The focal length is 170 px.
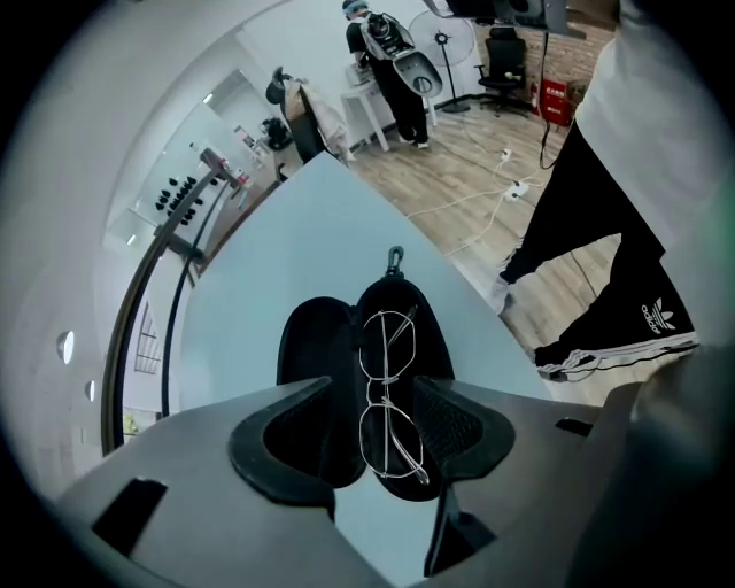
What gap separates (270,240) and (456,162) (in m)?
1.490

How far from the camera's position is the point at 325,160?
0.416 m

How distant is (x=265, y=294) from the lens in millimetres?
338

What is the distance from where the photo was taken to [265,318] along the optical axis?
318mm

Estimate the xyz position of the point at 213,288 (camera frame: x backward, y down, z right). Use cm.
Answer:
(-45.6, -1.5, -53.4)

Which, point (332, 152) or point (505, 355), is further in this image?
point (332, 152)

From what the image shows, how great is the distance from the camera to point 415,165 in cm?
128.9

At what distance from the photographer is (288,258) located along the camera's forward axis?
0.340 m

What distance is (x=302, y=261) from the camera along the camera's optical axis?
0.322 m

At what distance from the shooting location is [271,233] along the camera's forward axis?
0.400 m

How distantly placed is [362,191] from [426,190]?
42.21 inches

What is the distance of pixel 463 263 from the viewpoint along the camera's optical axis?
0.855 metres

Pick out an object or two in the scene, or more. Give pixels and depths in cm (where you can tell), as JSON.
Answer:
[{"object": "pale blue table", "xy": [288, 254], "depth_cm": 34.5}, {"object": "single black case", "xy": [311, 357]}]

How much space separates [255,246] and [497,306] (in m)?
0.957

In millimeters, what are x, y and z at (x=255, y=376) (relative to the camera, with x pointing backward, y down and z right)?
(-286, 165, -234)

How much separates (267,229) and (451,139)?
184.9cm

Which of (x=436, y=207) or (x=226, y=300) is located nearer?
(x=226, y=300)

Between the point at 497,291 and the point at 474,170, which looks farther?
the point at 474,170
